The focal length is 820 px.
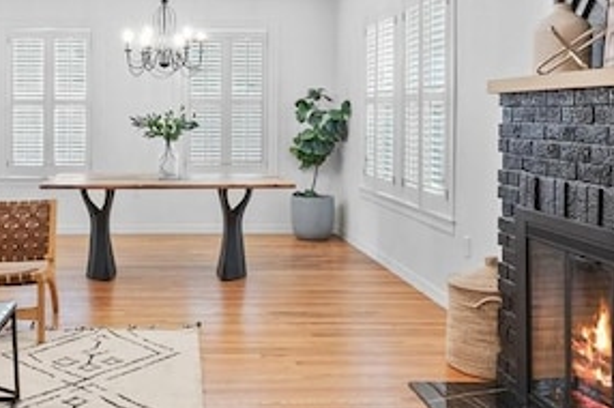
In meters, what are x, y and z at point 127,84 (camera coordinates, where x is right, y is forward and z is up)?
(-1.89, 8.41, 1.26)

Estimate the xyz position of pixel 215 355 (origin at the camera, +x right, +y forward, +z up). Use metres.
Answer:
(-0.49, 4.41, -0.80)

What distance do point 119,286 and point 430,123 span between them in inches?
99.7

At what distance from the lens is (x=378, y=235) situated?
24.0 ft

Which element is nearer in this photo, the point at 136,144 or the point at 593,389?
the point at 593,389

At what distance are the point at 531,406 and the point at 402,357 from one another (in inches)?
35.4

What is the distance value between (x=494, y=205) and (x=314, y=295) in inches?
63.0

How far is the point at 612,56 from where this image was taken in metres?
3.42

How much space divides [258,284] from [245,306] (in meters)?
0.70

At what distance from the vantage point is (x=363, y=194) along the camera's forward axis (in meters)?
7.79

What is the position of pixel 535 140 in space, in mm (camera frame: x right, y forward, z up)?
(959, 3691, 281)

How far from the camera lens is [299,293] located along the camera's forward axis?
236 inches

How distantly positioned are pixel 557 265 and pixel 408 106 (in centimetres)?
307

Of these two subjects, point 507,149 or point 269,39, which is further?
point 269,39

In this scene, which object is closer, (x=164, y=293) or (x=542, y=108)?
(x=542, y=108)

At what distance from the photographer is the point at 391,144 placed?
6951 mm

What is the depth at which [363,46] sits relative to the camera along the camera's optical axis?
770cm

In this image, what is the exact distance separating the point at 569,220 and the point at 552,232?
119 mm

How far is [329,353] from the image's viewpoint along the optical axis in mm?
4533

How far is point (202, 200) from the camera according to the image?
8.63 meters

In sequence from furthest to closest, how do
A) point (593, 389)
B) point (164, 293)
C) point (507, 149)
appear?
point (164, 293), point (507, 149), point (593, 389)

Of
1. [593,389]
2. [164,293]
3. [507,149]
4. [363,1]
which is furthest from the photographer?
[363,1]

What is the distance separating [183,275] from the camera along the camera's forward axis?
6.44 m
